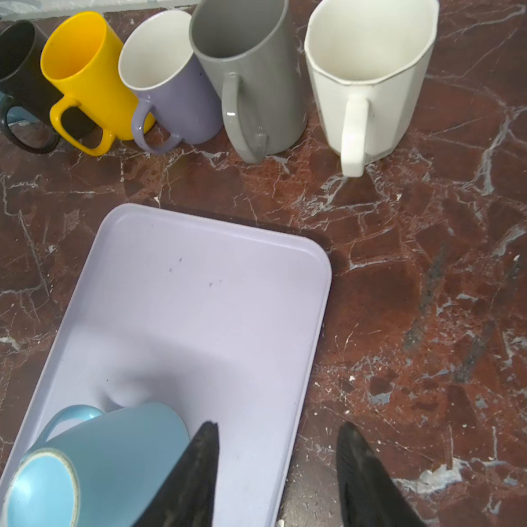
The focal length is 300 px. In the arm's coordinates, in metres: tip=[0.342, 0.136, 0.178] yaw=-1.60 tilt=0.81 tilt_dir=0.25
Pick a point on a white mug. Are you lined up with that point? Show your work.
White mug: pixel (367, 39)
Where the gripper would land, going straight down: (325, 391)
Gap right in the image ≈ 0.056 m
Gap up in the image ≈ 0.239 m
Image right, in the arm's axes = (cos(yaw), sin(yaw)) = (cos(-1.60), sin(-1.60)) = (-0.029, -1.000)
Image up, in the arm's axes = (-sin(yaw), cos(yaw)) = (1.000, -0.029)
Move = gap right × image right + gap up × image up = 0.056 × (-0.029, -1.000) + 0.239 × (1.000, -0.029) = (0.237, -0.063) m
New position = tip + move = (0.342, 0.136) + (0.237, -0.063) = (0.579, 0.073) m
Length of the move = √(0.237² + (-0.063)²) = 0.245 m
Lined up (within 0.02 m)? 0.245 ≥ 0.02, so no
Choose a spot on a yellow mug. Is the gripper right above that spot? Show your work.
Yellow mug: pixel (66, 53)
Where the gripper would land, going straight down: (325, 391)
Gap right in the image ≈ -0.252 m
Gap up in the image ≈ 0.326 m
Image right, in the arm's axes = (cos(yaw), sin(yaw)) = (cos(-1.60), sin(-1.60)) = (-0.029, -1.000)
Image up, in the arm's axes = (-sin(yaw), cos(yaw)) = (1.000, -0.029)
Move = gap right × image right + gap up × image up = -0.252 × (-0.029, -1.000) + 0.326 × (1.000, -0.029) = (0.333, 0.243) m
New position = tip + move = (0.342, 0.136) + (0.333, 0.243) = (0.675, 0.379) m
Length of the move = √(0.333² + 0.243²) = 0.412 m
Lined up (within 0.02 m)? 0.412 ≥ 0.02, so no
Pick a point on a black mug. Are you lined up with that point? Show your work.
Black mug: pixel (30, 92)
Where the gripper would land, going straight down: (325, 391)
Gap right in the image ≈ -0.307 m
Gap up in the image ≈ 0.301 m
Image right, in the arm's axes = (cos(yaw), sin(yaw)) = (cos(-1.60), sin(-1.60)) = (-0.029, -1.000)
Image up, in the arm's axes = (-sin(yaw), cos(yaw)) = (1.000, -0.029)
Move = gap right × image right + gap up × image up = -0.307 × (-0.029, -1.000) + 0.301 × (1.000, -0.029) = (0.310, 0.298) m
New position = tip + move = (0.342, 0.136) + (0.310, 0.298) = (0.652, 0.434) m
Length of the move = √(0.310² + 0.298²) = 0.430 m
Lined up (within 0.02 m)? 0.430 ≥ 0.02, so no
